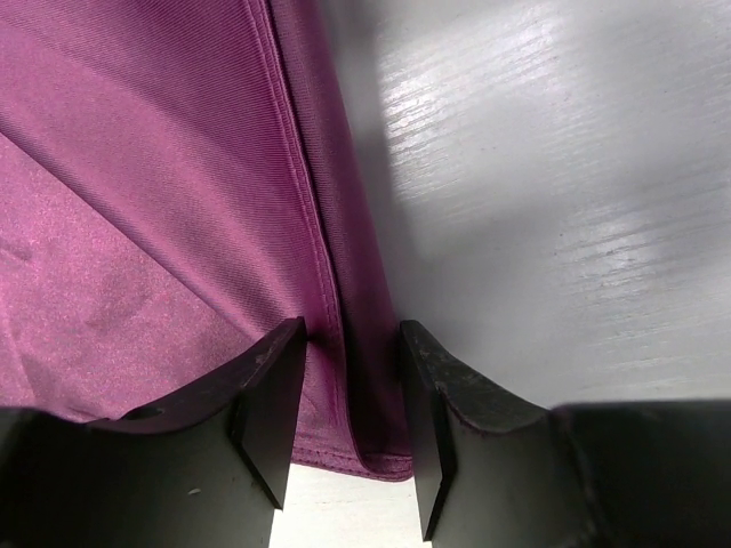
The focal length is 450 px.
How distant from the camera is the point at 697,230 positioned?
0.121 m

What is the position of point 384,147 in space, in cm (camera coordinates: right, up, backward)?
(0.5, 4.0, -13.5)

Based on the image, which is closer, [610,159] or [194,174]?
[610,159]

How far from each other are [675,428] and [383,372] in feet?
0.385

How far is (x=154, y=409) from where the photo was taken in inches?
3.06

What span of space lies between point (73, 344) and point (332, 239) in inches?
5.41

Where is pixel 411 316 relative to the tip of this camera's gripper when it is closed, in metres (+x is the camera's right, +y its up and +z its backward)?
(0.020, 0.004, -0.001)

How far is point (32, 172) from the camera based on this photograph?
16.9cm

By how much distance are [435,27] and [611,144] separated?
0.188 ft

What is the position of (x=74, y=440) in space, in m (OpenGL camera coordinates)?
(-0.027, -0.015, -0.040)

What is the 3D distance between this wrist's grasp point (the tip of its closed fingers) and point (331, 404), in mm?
29

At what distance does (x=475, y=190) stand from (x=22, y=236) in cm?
18.0

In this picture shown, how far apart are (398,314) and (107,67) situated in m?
0.126

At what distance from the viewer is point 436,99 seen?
12.7 centimetres

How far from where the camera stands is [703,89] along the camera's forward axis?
4.38 inches

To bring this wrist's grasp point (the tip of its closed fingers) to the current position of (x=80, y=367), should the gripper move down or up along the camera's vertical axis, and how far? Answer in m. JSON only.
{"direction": "down", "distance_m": 0.022}

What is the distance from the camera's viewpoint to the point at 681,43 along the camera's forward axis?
0.109 meters

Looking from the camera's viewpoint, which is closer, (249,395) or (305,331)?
(249,395)

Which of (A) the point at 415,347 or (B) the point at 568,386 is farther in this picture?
(B) the point at 568,386

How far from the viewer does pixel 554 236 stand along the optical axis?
0.131 metres

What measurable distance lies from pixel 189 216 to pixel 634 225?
0.141 meters

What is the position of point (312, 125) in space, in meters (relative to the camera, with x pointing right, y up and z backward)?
(-0.016, 0.043, -0.124)

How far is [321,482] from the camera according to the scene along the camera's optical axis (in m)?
0.183

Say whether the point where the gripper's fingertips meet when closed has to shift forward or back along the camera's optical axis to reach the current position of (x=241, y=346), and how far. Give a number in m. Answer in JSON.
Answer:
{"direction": "forward", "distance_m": 0.021}

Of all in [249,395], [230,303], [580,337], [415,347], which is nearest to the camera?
[249,395]

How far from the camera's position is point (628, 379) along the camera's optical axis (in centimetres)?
13.9

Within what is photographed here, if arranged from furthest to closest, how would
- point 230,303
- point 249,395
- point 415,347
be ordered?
1. point 230,303
2. point 415,347
3. point 249,395
